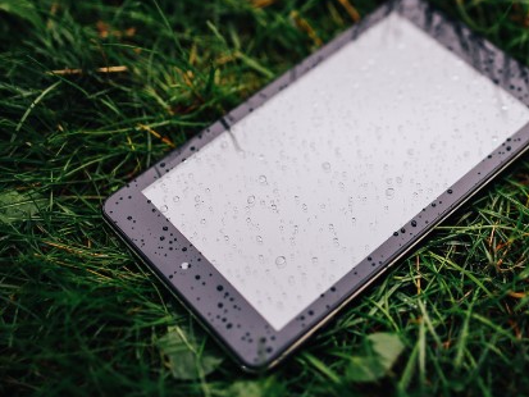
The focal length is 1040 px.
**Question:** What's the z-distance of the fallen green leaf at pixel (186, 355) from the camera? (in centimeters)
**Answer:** 39.6

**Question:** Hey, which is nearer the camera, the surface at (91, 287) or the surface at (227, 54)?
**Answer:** surface at (91, 287)

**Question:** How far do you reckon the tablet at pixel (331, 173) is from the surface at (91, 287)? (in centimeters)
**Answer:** 10.5

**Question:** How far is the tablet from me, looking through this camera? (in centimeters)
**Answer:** 42.0

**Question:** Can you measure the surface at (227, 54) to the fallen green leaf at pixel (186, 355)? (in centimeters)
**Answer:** 14.3

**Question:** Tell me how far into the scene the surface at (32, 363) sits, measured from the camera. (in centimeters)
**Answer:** 39.3

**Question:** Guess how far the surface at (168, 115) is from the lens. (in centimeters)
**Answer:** 45.0

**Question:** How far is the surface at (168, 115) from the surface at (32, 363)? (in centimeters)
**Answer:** 11.9

